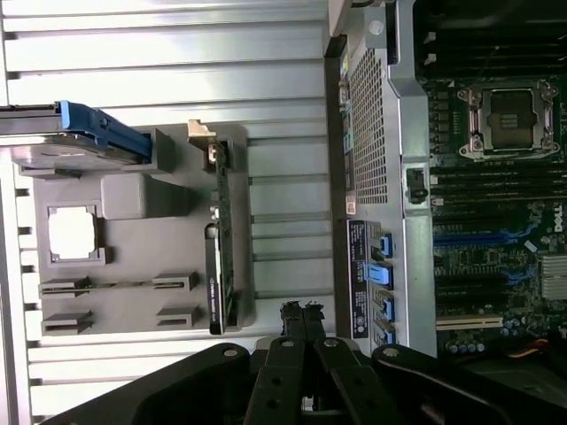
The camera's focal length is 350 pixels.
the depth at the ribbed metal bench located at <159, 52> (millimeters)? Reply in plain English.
In this image, the depth of the ribbed metal bench located at <159, 52> is roughly 355 mm.
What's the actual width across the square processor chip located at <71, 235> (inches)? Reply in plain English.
The estimated width of the square processor chip located at <71, 235> is 1.8 in.
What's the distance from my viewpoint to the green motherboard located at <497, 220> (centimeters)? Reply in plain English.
The camera sees the green motherboard located at <497, 220> at a depth of 34.5 cm.
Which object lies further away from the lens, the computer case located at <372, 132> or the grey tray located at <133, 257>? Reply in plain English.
Of the computer case located at <372, 132> and the grey tray located at <133, 257>, the more remote from the camera is the grey tray.
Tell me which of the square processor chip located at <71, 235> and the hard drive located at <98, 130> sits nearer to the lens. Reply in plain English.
Weighing the square processor chip located at <71, 235> against the hard drive located at <98, 130> for camera distance, the nearer is the hard drive.
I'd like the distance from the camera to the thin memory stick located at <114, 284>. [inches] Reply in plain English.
The thin memory stick located at <114, 284> lies at roughly 13.6 in from the camera.
